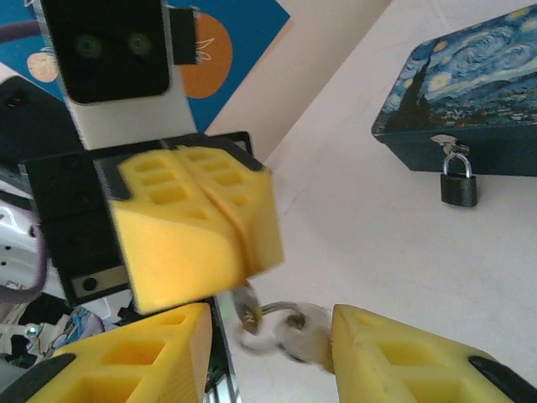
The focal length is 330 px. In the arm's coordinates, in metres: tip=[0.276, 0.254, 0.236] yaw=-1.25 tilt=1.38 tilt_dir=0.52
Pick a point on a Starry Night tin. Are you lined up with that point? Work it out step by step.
Starry Night tin: pixel (470, 92)
Spot straight below the gripper: (271, 319)
Error right in the image ≈ 0.095 m
Error up in the image ≈ 0.226 m
Image right, in the arm's axes = (cos(yaw), sin(yaw)) = (cos(-1.25), sin(-1.25)) = (0.315, -0.949)
Image up, in the arm's axes = (-sin(yaw), cos(yaw)) = (0.949, 0.315)
Move = error right × image right + error up × image up = 0.095 × (0.315, -0.949) + 0.226 × (0.949, 0.315) = (0.244, -0.019) m
Goal = tip + move = (0.276, 0.254) + (0.244, -0.019) = (0.520, 0.235) m
Distance to move = √(0.244² + (-0.019)²) = 0.245 m
Lined up (within 0.02 m)? 0.245 ≥ 0.02, so no
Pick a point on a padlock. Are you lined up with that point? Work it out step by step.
Padlock: pixel (459, 186)
Spot straight below the gripper: (271, 319)
Error right in the image ≈ 0.044 m
Error up in the image ≈ 0.188 m
Image right, in the arm's axes = (cos(yaw), sin(yaw)) = (cos(-1.25), sin(-1.25)) = (0.315, -0.949)
Image up, in the arm's axes = (-sin(yaw), cos(yaw)) = (0.949, 0.315)
Move = error right × image right + error up × image up = 0.044 × (0.315, -0.949) + 0.188 × (0.949, 0.315) = (0.192, 0.017) m
Goal = tip + move = (0.276, 0.254) + (0.192, 0.017) = (0.468, 0.271) m
Distance to move = √(0.192² + 0.017²) = 0.193 m
Lined up (within 0.02 m)? 0.193 ≥ 0.02, so no
